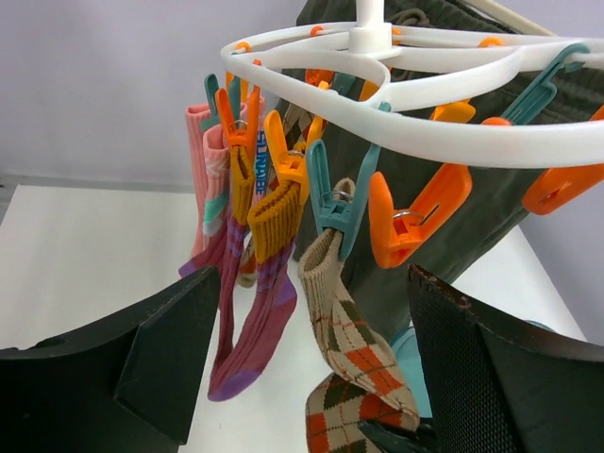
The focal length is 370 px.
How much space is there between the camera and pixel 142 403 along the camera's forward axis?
0.08 m

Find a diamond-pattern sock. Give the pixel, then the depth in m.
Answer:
[354, 350], 0.222 m

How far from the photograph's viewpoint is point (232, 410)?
0.52m

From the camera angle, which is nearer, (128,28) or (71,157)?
(128,28)

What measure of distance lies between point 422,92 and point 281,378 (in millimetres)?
503

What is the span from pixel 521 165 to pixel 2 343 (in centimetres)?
64.4

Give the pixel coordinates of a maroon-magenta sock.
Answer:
[253, 330]

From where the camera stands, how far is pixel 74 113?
596 millimetres

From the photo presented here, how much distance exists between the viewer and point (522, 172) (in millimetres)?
365

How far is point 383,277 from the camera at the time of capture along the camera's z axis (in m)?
0.55

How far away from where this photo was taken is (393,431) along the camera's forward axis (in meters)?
0.24

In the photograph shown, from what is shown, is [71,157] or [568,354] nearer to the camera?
[568,354]

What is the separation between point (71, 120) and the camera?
0.60 meters

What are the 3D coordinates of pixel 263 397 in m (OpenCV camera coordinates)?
(-0.064, 0.252, 0.542)

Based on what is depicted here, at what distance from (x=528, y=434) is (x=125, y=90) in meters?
0.66

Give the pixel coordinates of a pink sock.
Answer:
(202, 180)

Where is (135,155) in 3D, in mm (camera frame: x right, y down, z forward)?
(-317, -133, 679)

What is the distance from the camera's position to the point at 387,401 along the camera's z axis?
23.5 centimetres

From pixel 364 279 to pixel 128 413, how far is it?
52.4 cm

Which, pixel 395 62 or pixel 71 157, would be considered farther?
pixel 71 157
